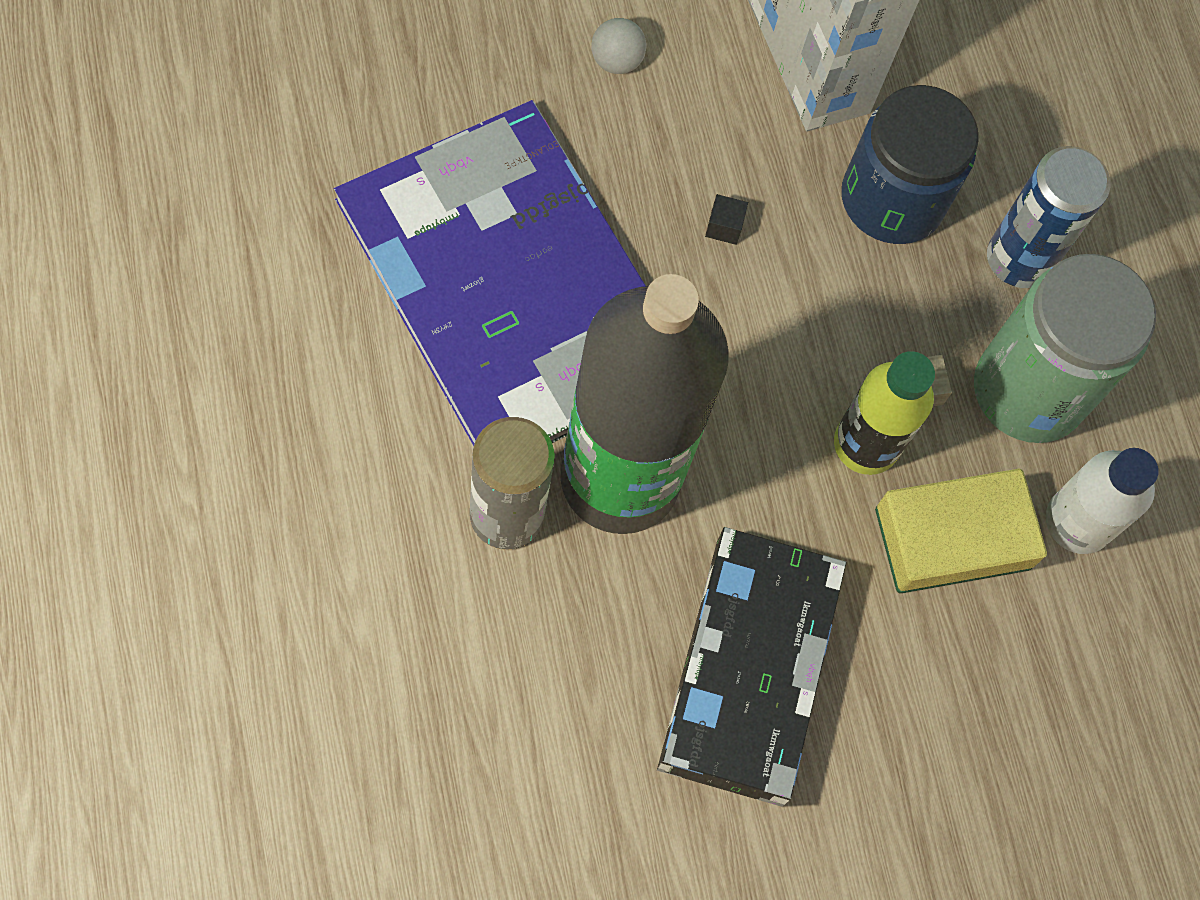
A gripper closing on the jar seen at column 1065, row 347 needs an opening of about 0.3 ft.
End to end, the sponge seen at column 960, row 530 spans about 0.4 ft.
